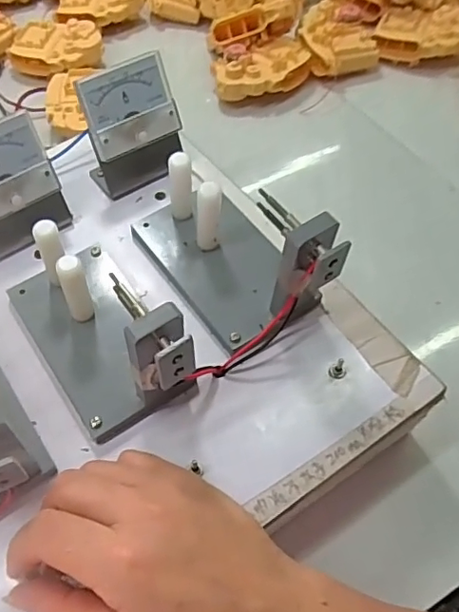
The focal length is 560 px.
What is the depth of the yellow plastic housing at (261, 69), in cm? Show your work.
Edges: (213, 76), (311, 57)
Actual size ~ 9.9 cm
Size in pixels = sqrt((311 - 213)**2 + (76 - 57)**2) = 100 px
Distance = focal length * actual size / size in pixels = 560 * 9.9 / 100 = 55.4 cm
